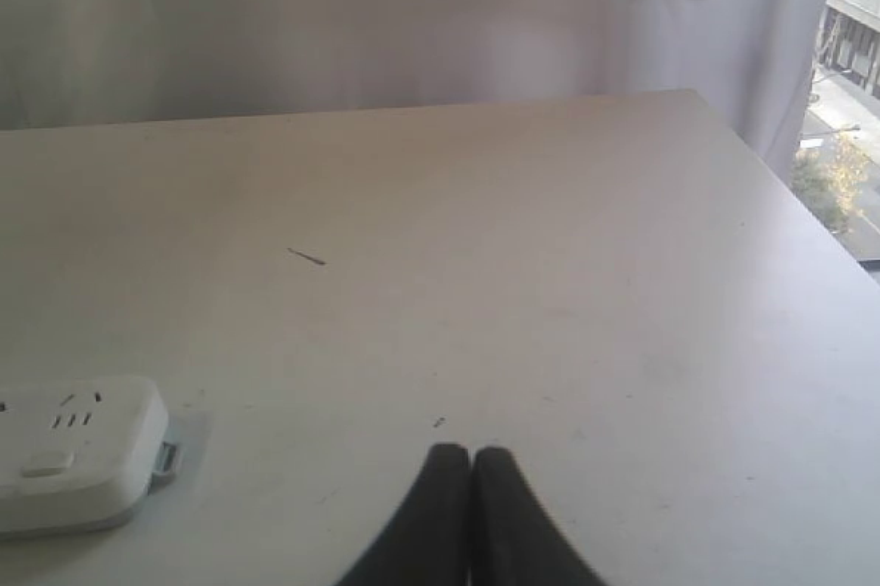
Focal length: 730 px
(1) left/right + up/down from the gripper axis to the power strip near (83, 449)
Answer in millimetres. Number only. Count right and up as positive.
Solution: -158, -94
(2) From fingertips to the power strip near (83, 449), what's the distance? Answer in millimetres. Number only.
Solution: 246
